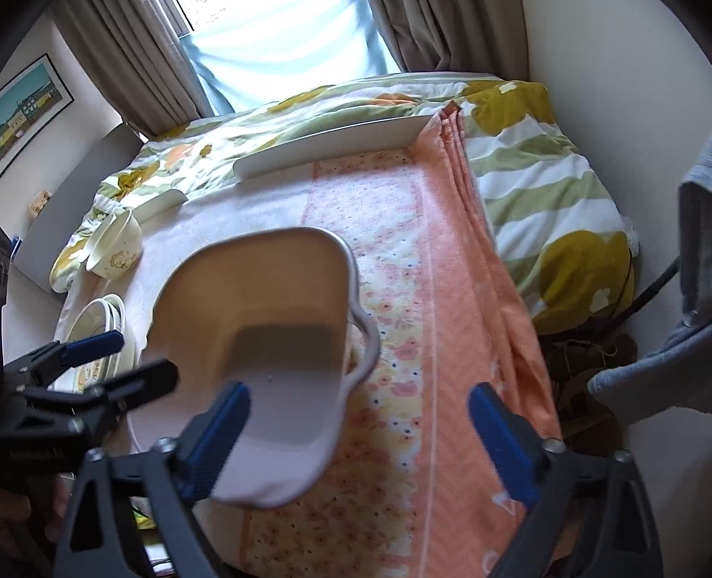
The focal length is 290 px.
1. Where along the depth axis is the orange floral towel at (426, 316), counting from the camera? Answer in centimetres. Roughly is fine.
18 centimetres.
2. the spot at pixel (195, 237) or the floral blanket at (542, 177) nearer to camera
The spot at pixel (195, 237).
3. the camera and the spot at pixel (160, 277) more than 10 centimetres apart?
Yes.
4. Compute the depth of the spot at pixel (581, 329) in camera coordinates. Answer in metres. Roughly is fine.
0.44 metres.
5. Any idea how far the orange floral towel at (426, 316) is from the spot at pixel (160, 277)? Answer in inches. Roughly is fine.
12 inches.
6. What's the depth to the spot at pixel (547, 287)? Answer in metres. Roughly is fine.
0.37 metres.
